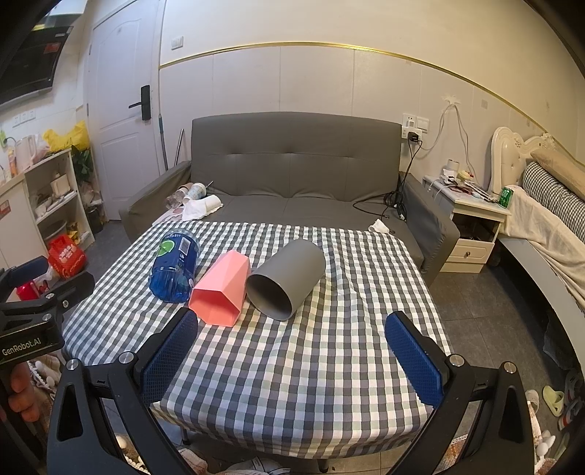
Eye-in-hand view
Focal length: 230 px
Hey, how wide's the grey round cup located at [287, 278]? A rough figure will do. Answer in a sentence.
Answer:
I'd estimate 7 centimetres.
How wide should I open the fingers to get around the pink faceted cup located at [221, 289]? A rough figure will do. Tell me briefly.
Answer:
Something like 6 centimetres.
Need to know the nearer one: the checked table located at [311, 365] or the grey sofa located at [293, 183]. Answer in a sentence.
Answer:
The checked table is closest.
What's the distance to the pink faceted cup located at [221, 289] from the camera position? A rough figure will do. Answer in a sentence.
Answer:
I'd estimate 24 centimetres.
What depth does the camera see the grey round cup located at [287, 278] at? A rough figure will do. Tell me briefly.
Answer:
Approximately 25 centimetres.
How long is the grey round cup located at [287, 278] from one end to the other? A rough figure will do. Tell me briefly.
Answer:
11 centimetres.
Compute the depth of the blue printed cup located at [174, 263] in camera coordinates. A rough figure will do. Answer in a sentence.
Answer:
I'd estimate 27 centimetres.
